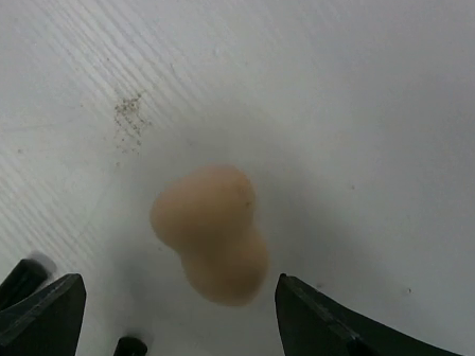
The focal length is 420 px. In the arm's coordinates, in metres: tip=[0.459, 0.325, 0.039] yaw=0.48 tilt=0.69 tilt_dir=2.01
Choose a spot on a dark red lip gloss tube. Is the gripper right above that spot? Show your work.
Dark red lip gloss tube: at (130, 352)
Spot straight below the gripper: (176, 262)
Error right in the picture ≈ -0.020 m
Error up in the picture ≈ -0.038 m
Picture right, in the arm's axes = (cos(yaw), sin(yaw)) = (cos(0.48), sin(0.48)) = (0.887, 0.462)
Picture up, in the arm's axes = (-sin(yaw), cos(yaw)) = (-0.462, 0.887)
Move = error right × picture right + error up × picture up = -0.020 × (0.887, 0.462) + (-0.038) × (-0.462, 0.887) = (0.000, -0.043) m
Target = tip + move = (0.459, 0.325) + (0.000, -0.043) = (0.459, 0.282) m
Distance to move = √(0.000² + (-0.043)²) = 0.043 m
Lined up (within 0.02 m)? 0.043 ≥ 0.02, so no
